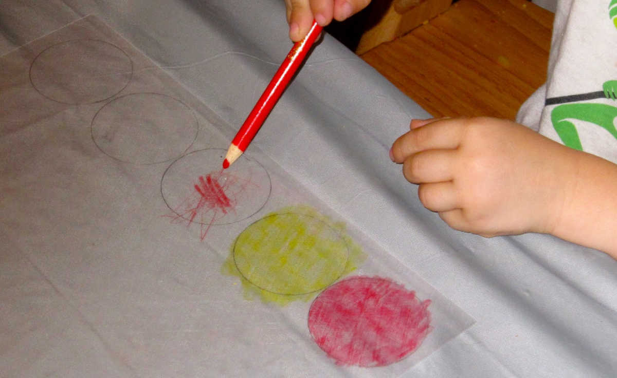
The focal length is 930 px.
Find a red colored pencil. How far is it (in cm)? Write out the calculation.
Pixel: (271, 96)
Edge pixels: (224, 168), (318, 24)
Apparent size = sqrt((318 - 224)^2 + (168 - 24)^2) = 172 px
Physical size: about 8.3 cm
Distance from the camera = focal length * physical size / apparent size = 930 * 8.3 / 172 = 44.9 cm
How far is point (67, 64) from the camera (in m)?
0.478
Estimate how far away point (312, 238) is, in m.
0.422
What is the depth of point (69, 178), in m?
0.427
